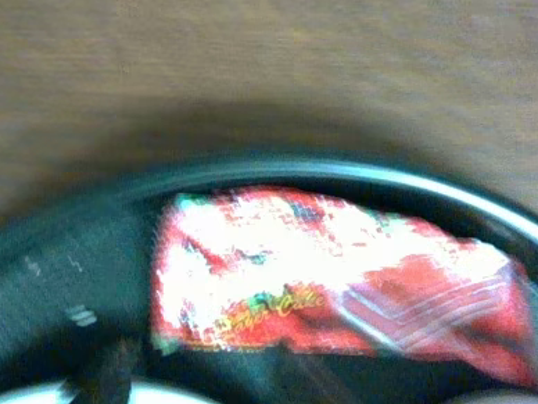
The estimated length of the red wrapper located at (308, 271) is 13.6 cm.
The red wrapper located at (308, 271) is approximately 5.3 cm in width.
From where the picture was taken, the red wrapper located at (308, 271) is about 15.4 cm away.
